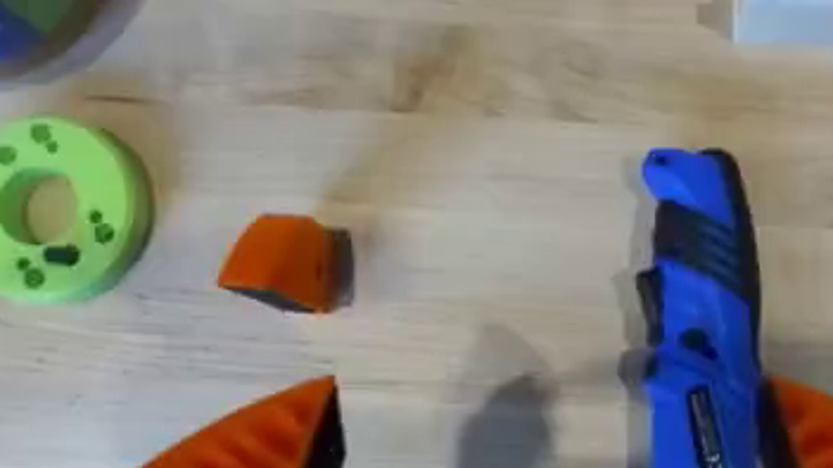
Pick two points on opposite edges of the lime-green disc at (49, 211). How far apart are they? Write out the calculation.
Physical size ~ 8.6 cm
Endpoints: (49, 119), (49, 302)
Size in the image = 302 - 119 = 183 px
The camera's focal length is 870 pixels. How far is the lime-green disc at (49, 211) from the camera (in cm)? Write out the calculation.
Distance = focal length * physical size / size in the image = 870 * 8.6 / 183 = 40.9 cm
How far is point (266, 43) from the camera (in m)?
0.428
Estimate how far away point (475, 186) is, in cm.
42.1
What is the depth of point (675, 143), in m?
0.420
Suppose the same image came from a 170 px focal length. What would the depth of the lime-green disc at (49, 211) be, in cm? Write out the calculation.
Distance = focal length * physical size / size in the image = 170 * 8.6 / 183 = 8.0 cm
